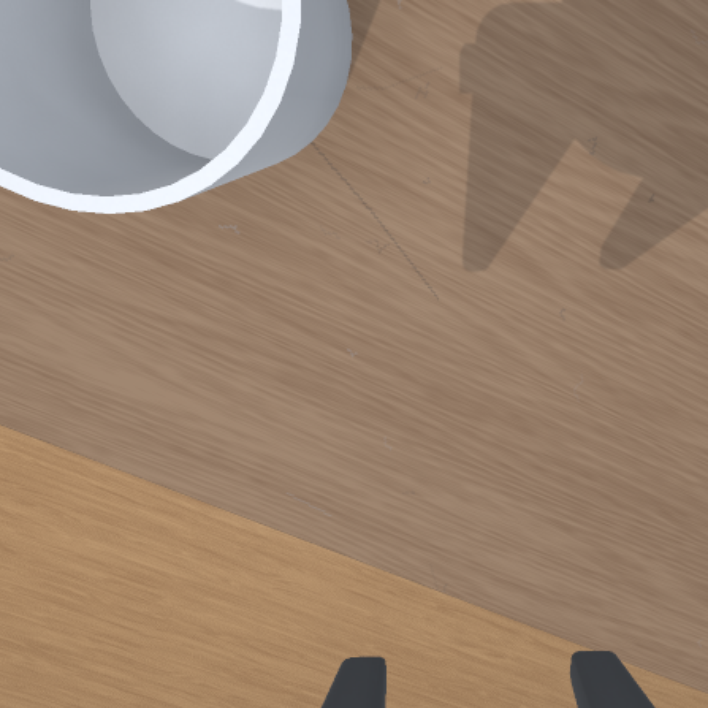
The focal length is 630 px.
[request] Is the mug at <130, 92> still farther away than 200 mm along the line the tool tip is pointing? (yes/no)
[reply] No.
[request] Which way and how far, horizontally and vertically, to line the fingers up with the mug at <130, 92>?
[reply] Left by 92 mm; up by 104 mm.
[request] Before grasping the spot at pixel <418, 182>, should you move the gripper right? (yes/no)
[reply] No.
